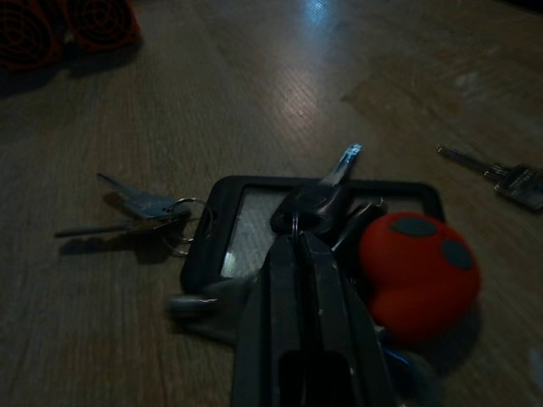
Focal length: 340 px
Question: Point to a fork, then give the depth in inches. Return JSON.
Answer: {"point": null, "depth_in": null}

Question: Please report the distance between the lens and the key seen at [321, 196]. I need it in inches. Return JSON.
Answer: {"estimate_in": 5.9}

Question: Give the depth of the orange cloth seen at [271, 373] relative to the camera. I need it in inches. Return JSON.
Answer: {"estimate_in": null}

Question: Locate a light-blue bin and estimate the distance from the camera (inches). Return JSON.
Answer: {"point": null, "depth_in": null}

